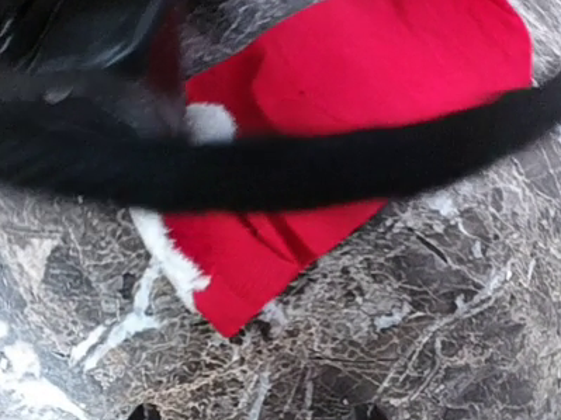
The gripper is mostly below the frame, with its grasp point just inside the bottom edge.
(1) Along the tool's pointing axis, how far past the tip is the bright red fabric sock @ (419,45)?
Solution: 5.7 inches.
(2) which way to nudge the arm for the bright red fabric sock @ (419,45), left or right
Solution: Right.
